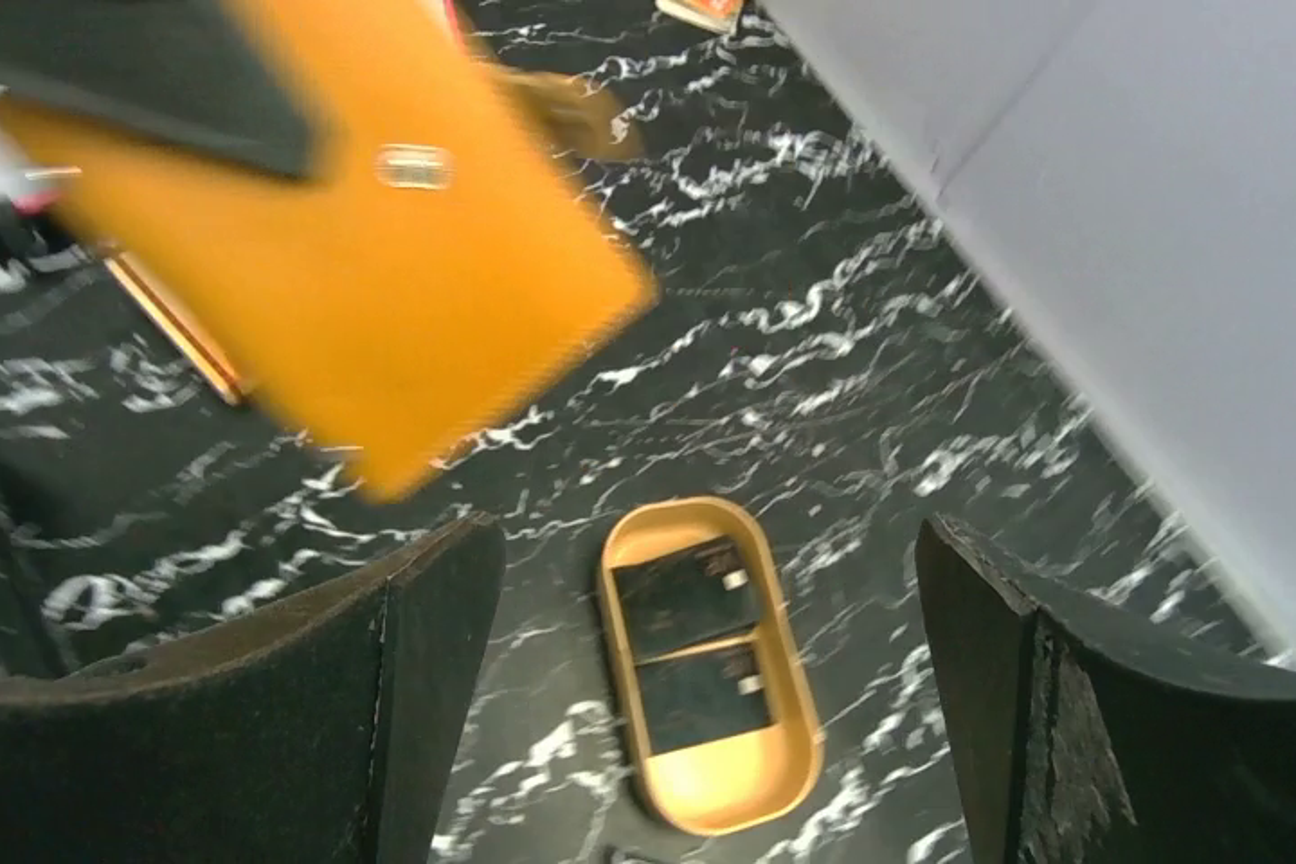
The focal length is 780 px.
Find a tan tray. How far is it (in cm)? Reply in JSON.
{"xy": [726, 783], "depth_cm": 45.9}
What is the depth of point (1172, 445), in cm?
67.0
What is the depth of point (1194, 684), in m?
0.06
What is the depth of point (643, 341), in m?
0.58
